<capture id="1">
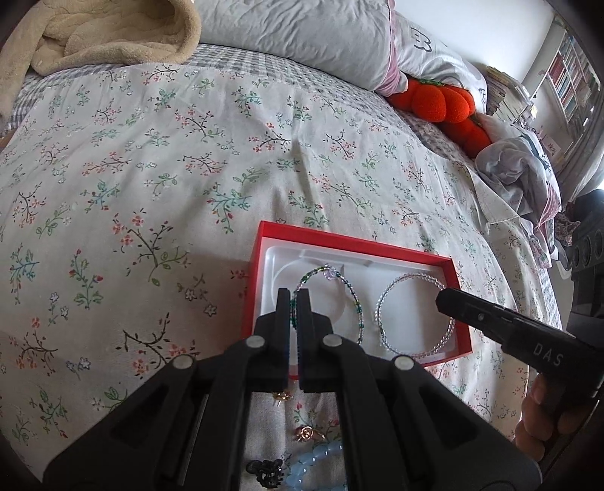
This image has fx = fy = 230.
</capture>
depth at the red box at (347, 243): 161 mm
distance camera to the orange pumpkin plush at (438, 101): 538 mm
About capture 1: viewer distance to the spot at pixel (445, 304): 131 mm
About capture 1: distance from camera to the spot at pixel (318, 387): 65 mm
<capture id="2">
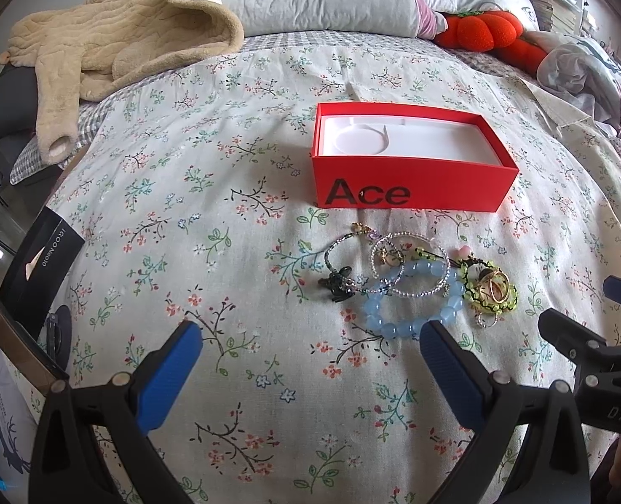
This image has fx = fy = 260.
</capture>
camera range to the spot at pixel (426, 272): 183 mm
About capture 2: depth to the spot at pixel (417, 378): 147 mm
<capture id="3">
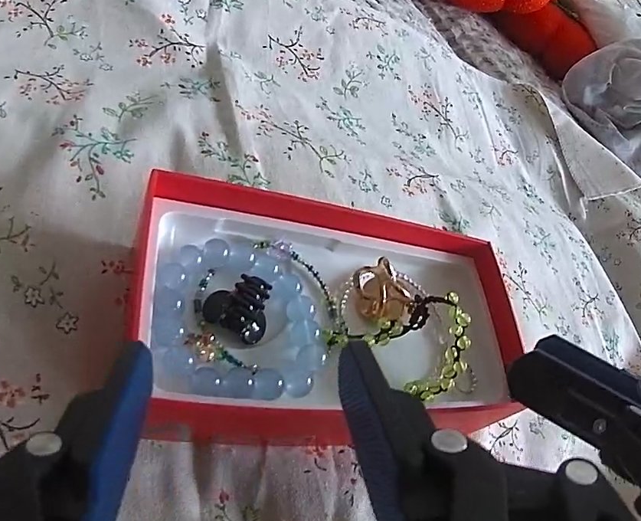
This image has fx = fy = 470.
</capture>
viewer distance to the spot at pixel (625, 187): 529 mm
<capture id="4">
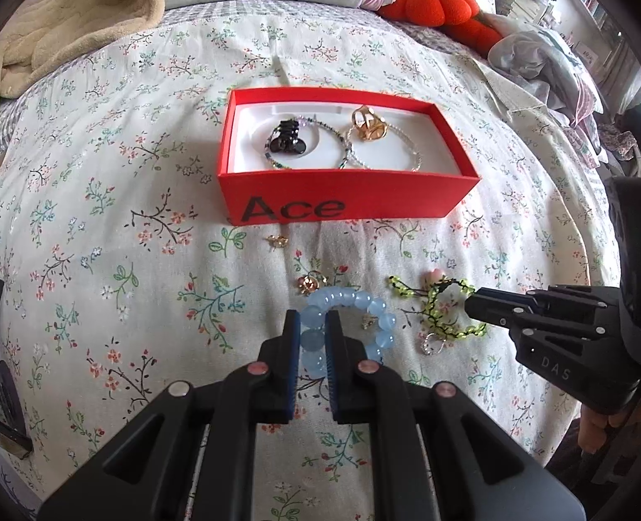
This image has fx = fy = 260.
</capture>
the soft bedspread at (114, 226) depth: 149 mm
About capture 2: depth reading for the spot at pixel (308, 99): 363 mm
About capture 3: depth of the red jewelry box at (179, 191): 181 mm
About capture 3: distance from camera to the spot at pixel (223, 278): 178 mm
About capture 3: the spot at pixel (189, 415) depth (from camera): 141 mm
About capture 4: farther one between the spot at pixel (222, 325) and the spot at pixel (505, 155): the spot at pixel (505, 155)
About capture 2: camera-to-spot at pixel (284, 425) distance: 133 mm
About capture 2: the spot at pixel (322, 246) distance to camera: 207 mm
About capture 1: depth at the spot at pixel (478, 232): 384 mm
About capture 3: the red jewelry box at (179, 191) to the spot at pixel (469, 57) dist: 591 mm
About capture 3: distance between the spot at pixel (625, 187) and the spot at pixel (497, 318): 453 mm
